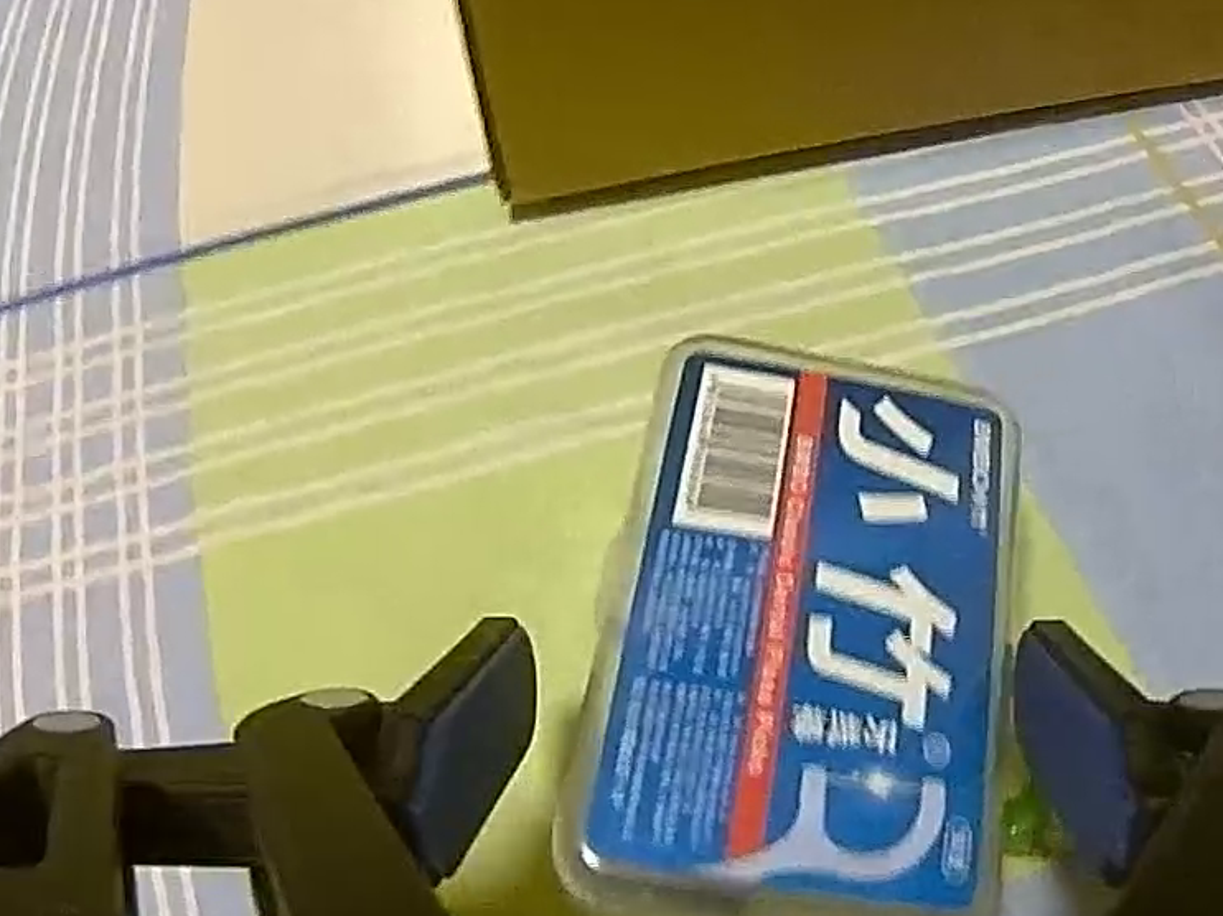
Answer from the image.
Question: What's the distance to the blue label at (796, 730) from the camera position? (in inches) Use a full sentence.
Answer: The blue label at (796, 730) sits 5 inches from the camera.

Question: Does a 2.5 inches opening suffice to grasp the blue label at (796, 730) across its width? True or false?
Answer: true

